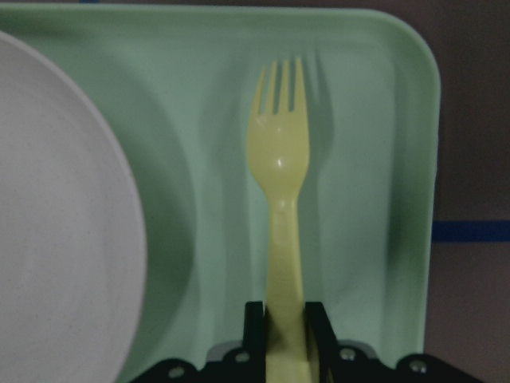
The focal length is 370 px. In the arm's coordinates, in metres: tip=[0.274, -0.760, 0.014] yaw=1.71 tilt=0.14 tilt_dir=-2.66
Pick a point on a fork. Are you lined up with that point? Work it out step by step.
Fork: pixel (276, 141)
Spot straight below the gripper: (284, 326)
Error right in the image ≈ -0.002 m
Error up in the image ≈ 0.079 m
Image right, in the arm's axes = (cos(yaw), sin(yaw)) = (cos(1.71), sin(1.71)) = (-0.139, 0.990)
Image up, in the arm's axes = (-sin(yaw), cos(yaw)) = (-0.990, -0.139)
Move = error right × image right + error up × image up = -0.002 × (-0.139, 0.990) + 0.079 × (-0.990, -0.139) = (-0.078, -0.013) m
Goal = tip + move = (0.274, -0.760) + (-0.078, -0.013) = (0.196, -0.773) m
Length of the move = √((-0.078)² + (-0.013)²) = 0.079 m
Lined up (within 0.02 m)? 0.079 ≥ 0.02, so no
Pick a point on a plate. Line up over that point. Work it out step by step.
Plate: pixel (73, 233)
Spot straight below the gripper: (284, 326)
Error right in the image ≈ -0.097 m
Error up in the image ≈ 0.041 m
Image right, in the arm's axes = (cos(yaw), sin(yaw)) = (cos(1.71), sin(1.71)) = (-0.139, 0.990)
Image up, in the arm's axes = (-sin(yaw), cos(yaw)) = (-0.990, -0.139)
Move = error right × image right + error up × image up = -0.097 × (-0.139, 0.990) + 0.041 × (-0.990, -0.139) = (-0.027, -0.102) m
Goal = tip + move = (0.274, -0.760) + (-0.027, -0.102) = (0.247, -0.862) m
Length of the move = √((-0.027)² + (-0.102)²) = 0.106 m
Lined up before the move (within 0.02 m)? 0.106 ≥ 0.02, so no
